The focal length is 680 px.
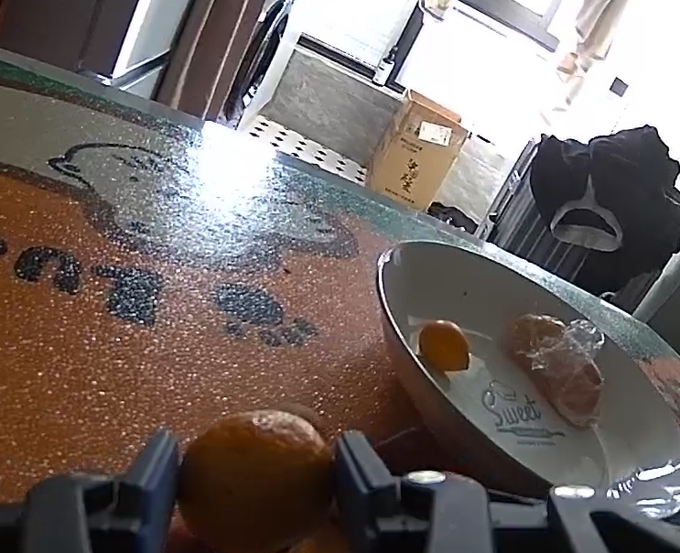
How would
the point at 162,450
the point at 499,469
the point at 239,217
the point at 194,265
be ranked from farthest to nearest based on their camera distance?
the point at 239,217
the point at 194,265
the point at 499,469
the point at 162,450

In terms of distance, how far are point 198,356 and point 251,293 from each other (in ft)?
0.217

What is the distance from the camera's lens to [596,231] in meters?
1.538

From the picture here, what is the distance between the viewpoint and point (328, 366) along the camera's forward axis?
0.313 metres

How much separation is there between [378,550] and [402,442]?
0.157 m

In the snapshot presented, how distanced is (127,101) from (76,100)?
49 mm

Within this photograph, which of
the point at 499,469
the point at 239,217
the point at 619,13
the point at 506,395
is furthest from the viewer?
the point at 619,13

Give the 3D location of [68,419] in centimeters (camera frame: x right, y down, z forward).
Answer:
(-9.0, 4.8, 21.1)

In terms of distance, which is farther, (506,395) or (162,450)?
(506,395)

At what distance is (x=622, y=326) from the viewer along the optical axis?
0.587 m

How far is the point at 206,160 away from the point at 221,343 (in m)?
0.193

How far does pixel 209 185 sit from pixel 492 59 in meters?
2.718

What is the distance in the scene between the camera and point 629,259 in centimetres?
155.4

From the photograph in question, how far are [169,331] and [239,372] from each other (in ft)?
0.111

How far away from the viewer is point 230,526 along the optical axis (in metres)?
0.128

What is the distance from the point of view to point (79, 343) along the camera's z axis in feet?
0.798

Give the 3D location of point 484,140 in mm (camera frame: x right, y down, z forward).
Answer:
(653, -603, 2962)

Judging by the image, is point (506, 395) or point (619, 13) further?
point (619, 13)

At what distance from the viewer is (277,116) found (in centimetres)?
299.9

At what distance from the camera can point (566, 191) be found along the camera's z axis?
1.560 meters

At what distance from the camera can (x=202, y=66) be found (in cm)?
127.7

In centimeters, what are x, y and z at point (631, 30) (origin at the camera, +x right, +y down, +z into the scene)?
(109.5, -89.4, 223.3)

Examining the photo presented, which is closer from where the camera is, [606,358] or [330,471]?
[330,471]
